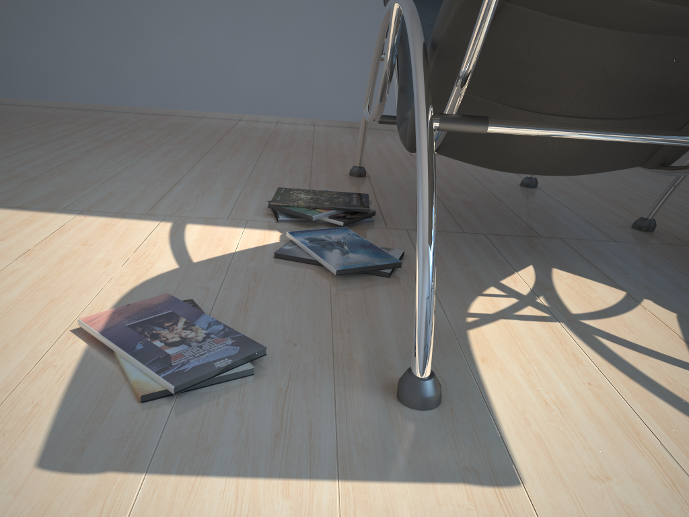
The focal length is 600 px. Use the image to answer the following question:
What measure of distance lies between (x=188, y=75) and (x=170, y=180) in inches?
74.0

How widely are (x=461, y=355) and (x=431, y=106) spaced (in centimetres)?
47

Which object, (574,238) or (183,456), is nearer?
(183,456)

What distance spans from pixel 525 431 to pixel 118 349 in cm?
68

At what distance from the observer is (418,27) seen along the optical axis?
1210 millimetres

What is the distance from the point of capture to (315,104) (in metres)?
3.99

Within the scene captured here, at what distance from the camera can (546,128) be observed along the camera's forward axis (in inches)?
42.2

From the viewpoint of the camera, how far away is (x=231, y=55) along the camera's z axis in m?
3.86

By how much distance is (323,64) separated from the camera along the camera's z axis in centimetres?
390

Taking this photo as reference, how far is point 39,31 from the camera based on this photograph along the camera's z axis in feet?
12.4

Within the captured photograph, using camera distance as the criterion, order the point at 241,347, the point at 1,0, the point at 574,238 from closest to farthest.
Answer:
1. the point at 241,347
2. the point at 574,238
3. the point at 1,0

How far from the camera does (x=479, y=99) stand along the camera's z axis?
1298mm

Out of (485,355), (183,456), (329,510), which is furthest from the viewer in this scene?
(485,355)

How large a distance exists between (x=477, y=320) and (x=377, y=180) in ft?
4.40

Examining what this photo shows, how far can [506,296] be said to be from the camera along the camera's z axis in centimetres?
142

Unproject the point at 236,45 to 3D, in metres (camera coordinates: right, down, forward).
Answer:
(-0.70, -1.37, 3.84)

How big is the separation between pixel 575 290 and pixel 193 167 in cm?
166

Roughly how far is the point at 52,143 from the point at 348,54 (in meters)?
1.94

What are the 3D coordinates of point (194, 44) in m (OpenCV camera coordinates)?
(-0.97, -1.37, 3.83)

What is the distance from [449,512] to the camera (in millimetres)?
747

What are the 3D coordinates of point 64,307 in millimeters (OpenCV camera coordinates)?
(-563, 100, 1202)

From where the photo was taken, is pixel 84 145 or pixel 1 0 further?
pixel 1 0

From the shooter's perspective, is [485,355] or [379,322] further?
[379,322]
